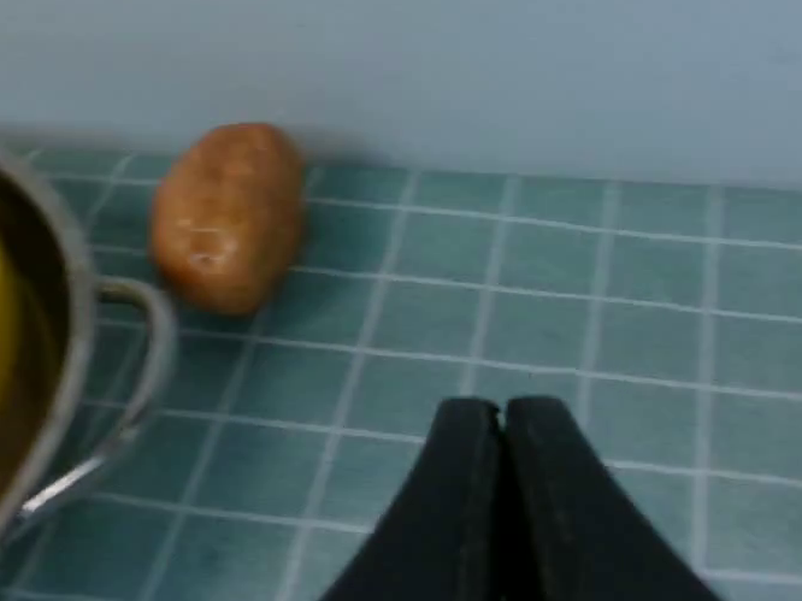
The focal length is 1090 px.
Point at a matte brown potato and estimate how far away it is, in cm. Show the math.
Pixel: (229, 193)
Opposite edges: (227, 125), (227, 313)
Apparent span = 313 − 125 = 188 px
Actual span ≈ 8.3 cm
Distance from the camera = focal length × actual span / apparent span = 1090 × 8.3 / 188 = 48.1 cm
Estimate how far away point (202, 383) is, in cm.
45.7
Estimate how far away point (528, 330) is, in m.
0.469
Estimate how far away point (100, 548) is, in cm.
40.6
